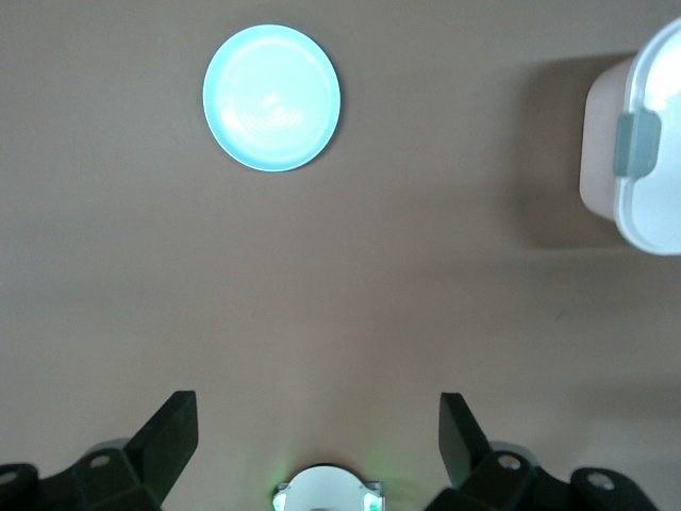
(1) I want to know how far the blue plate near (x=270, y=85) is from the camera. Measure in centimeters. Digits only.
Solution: 55.2
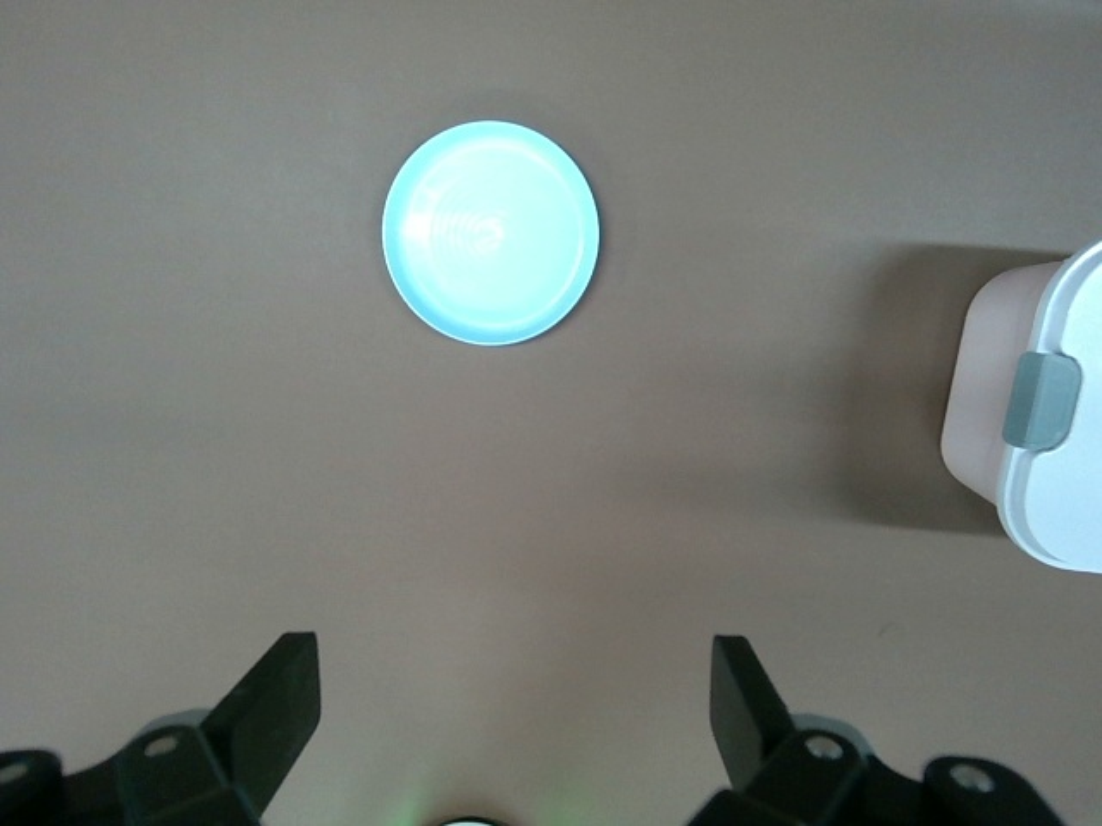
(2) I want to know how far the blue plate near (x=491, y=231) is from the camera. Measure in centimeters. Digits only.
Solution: 57.5
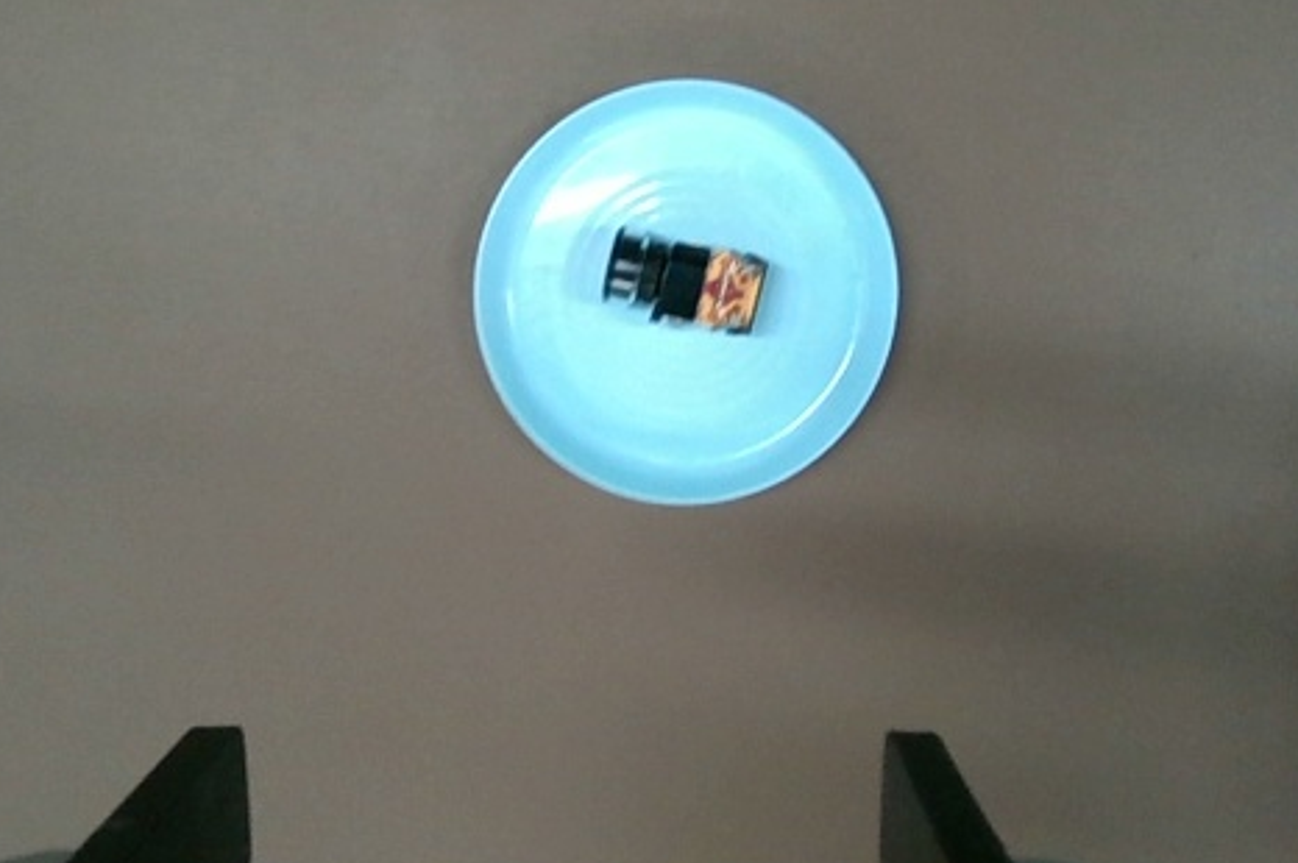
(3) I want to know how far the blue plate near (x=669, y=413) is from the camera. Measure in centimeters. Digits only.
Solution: 49.2
